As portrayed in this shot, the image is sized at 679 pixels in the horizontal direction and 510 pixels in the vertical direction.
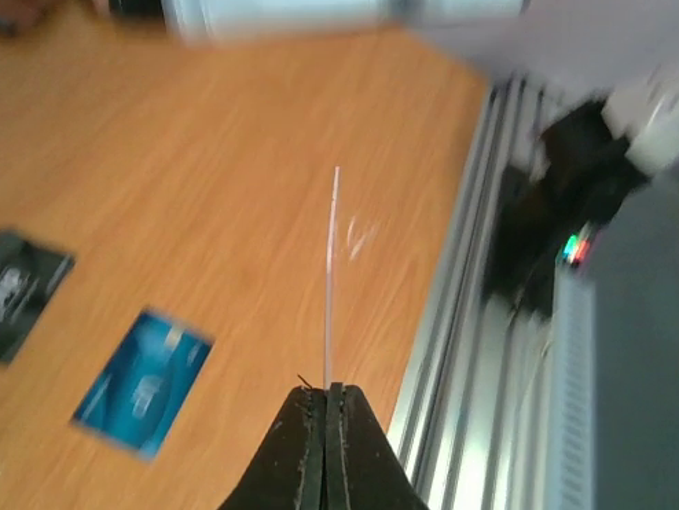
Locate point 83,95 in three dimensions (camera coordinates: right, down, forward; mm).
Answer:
(-217, -135, 438)

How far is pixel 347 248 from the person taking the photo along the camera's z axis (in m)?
0.460

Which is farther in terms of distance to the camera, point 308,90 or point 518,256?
point 308,90

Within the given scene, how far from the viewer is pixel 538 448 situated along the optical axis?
0.423 meters

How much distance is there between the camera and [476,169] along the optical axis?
1.944 feet

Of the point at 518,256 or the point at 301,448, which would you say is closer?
the point at 301,448

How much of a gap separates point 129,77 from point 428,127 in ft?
1.046

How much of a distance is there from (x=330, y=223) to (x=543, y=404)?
0.754 ft

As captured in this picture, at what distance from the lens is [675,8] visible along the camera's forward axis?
0.642 metres

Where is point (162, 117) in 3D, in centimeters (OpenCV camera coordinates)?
(-15.5, -12.0, 45.9)

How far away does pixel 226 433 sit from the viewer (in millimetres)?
341

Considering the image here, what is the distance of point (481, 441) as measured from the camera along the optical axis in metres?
0.409

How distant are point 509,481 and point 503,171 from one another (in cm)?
34.2

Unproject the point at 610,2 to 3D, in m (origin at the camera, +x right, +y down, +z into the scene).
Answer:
(0.336, -0.313, 0.655)

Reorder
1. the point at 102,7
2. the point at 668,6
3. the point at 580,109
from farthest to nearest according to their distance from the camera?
the point at 668,6 → the point at 102,7 → the point at 580,109

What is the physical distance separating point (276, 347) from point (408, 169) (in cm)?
25.1

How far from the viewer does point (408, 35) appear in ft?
2.306

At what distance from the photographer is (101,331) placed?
34.3cm

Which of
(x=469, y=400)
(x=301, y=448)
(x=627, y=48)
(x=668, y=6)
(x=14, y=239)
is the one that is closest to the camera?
(x=301, y=448)

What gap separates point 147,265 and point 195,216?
59mm

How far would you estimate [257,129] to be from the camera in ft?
1.629

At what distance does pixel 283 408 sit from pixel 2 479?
10.98 inches

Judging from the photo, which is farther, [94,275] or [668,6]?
[668,6]
